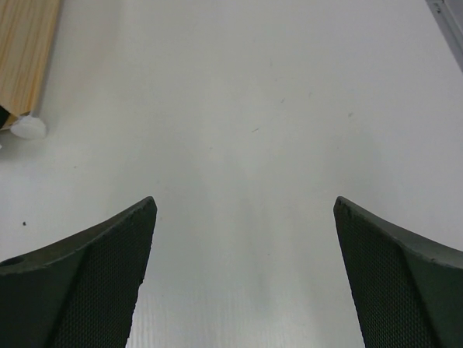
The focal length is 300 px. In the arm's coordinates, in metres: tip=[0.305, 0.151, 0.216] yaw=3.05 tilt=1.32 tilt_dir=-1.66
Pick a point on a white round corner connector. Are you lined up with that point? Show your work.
White round corner connector: pixel (29, 128)
Spot straight below the gripper: (243, 263)
Offset right in the picture ≈ -0.262 m
Offset up in the picture ≈ 0.155 m
Picture right, in the arm's axes = (cos(yaw), sin(yaw)) = (cos(3.05), sin(3.05)) = (-0.996, 0.091)
Picture up, in the arm's axes = (-sin(yaw), cos(yaw)) = (-0.091, -0.996)
Move = offset right × picture right + offset up × picture up = -0.262 × (-0.996, 0.091) + 0.155 × (-0.091, -0.996) = (0.247, -0.178) m
Goal = tip + move = (0.305, 0.151) + (0.247, -0.178) = (0.552, -0.027) m
Length of the move = √(0.247² + (-0.178)²) = 0.304 m
Lined up (within 0.02 m)? 0.304 ≥ 0.02, so no
